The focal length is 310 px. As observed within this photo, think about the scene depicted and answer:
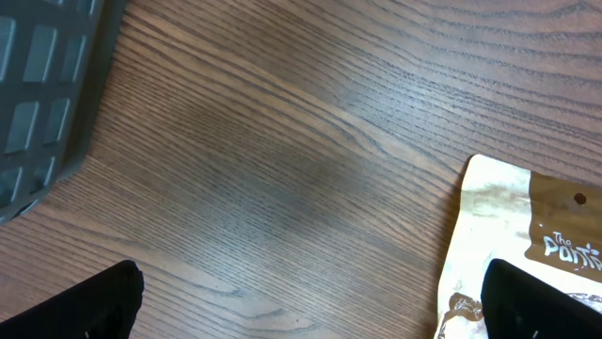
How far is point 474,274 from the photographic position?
79 mm

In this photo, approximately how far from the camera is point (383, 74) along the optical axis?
204 mm

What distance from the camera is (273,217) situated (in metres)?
0.23

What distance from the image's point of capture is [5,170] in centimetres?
14.2

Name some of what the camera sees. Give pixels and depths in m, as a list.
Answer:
- beige snack pouch [527,221]: 0.221 m

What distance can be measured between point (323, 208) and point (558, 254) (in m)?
0.18

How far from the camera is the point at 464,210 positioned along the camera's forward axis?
0.22 m

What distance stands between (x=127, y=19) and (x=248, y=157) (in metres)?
0.12

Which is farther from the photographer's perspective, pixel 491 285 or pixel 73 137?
pixel 73 137

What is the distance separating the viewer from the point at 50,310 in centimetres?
6.6

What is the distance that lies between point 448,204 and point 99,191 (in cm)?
26.1

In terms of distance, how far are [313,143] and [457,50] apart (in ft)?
0.37

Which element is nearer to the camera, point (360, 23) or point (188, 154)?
point (360, 23)

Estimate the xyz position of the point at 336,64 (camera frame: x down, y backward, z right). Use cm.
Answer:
(-7.1, -20.4, 2.2)

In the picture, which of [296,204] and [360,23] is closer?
[360,23]

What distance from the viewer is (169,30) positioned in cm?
20.3

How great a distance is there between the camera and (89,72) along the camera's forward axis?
0.19 metres

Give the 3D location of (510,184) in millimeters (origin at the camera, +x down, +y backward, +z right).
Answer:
(10, -217, 148)
